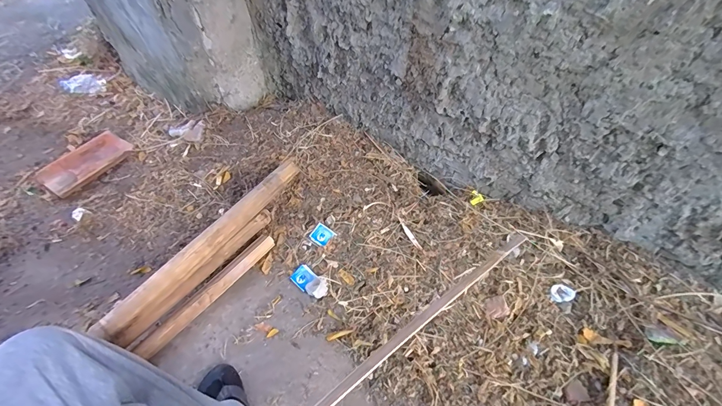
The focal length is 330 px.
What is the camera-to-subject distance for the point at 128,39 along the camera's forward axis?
4.334ft

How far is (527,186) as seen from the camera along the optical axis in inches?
38.39

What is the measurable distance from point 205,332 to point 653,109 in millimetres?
1145

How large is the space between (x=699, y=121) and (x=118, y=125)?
5.942 feet

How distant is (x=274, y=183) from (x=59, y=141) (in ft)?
3.292

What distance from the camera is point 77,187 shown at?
115.2cm

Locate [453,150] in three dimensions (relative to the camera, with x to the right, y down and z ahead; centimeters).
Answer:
(29.0, -16.6, 104.7)

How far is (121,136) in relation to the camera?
1.332 meters

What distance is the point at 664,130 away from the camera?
701 millimetres

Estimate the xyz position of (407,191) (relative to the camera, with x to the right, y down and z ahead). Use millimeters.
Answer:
(152, -37, 1093)

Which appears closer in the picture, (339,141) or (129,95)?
(339,141)

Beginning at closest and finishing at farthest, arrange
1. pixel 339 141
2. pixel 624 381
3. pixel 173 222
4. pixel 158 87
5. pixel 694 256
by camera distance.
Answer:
pixel 624 381, pixel 694 256, pixel 173 222, pixel 339 141, pixel 158 87

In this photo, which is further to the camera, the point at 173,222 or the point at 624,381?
the point at 173,222

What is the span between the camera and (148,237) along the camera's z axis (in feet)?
3.397

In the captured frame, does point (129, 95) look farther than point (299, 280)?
Yes

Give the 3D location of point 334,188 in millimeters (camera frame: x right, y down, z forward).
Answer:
(-87, -49, 1109)

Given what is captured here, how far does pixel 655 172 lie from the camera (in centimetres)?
75.9

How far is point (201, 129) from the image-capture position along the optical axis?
1.241 metres

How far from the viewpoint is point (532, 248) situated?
3.110ft

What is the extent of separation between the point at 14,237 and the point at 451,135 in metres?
1.388

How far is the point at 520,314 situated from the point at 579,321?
135 millimetres

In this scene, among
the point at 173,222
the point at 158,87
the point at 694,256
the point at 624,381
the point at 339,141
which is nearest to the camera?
the point at 624,381

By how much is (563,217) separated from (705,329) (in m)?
0.381
